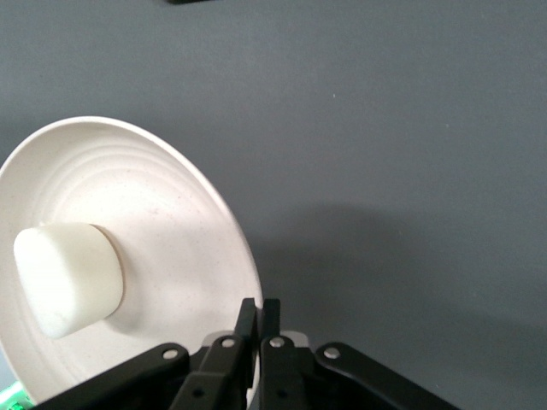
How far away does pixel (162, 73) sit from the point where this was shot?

Around 38.8 centimeters

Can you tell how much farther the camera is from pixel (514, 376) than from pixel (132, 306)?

Around 12.4 centimeters

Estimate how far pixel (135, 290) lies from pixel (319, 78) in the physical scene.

Around 25.6 centimeters

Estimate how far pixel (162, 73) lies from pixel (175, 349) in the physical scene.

Around 35.6 centimeters

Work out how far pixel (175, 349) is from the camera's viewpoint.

Around 11.5 centimeters

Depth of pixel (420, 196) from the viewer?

Around 31.2 centimeters

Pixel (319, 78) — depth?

Around 32.7 centimeters

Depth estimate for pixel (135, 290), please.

Around 18.5 centimeters

